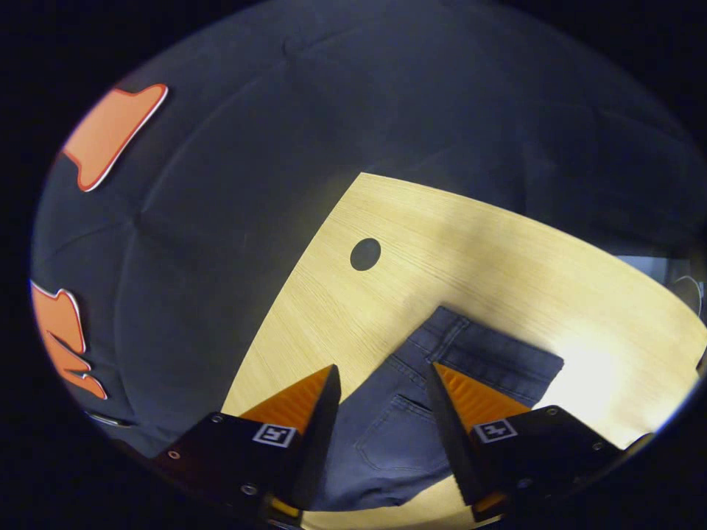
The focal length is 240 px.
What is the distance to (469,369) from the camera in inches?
7.44

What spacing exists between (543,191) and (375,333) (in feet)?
1.72

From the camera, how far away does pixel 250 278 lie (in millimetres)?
367

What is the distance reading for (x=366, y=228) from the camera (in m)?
0.37

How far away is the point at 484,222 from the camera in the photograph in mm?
250

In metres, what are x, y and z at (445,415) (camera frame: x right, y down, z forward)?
(0.042, 0.082, 0.084)

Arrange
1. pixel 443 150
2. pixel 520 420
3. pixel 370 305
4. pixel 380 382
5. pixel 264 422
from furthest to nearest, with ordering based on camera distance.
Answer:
pixel 443 150, pixel 370 305, pixel 380 382, pixel 264 422, pixel 520 420

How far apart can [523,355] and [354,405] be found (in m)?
0.21

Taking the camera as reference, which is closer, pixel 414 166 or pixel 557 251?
pixel 557 251

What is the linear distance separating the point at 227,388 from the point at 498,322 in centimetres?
58.6

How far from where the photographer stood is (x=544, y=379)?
13.7 centimetres

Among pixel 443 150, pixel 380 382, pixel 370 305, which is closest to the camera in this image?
pixel 380 382

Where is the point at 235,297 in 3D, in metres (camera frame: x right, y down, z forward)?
(-0.199, 0.059, 0.356)

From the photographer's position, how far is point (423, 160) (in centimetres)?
44.5

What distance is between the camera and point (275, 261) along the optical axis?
15.64 inches

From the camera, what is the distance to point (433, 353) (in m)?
0.22

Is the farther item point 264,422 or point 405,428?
point 405,428

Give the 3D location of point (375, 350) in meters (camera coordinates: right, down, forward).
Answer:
(0.026, 0.119, 0.272)

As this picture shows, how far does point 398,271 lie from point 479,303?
0.374 ft

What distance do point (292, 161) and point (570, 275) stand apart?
1.302ft

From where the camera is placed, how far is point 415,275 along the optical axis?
0.28 meters

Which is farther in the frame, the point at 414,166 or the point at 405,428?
the point at 414,166

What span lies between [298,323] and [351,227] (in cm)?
20.5
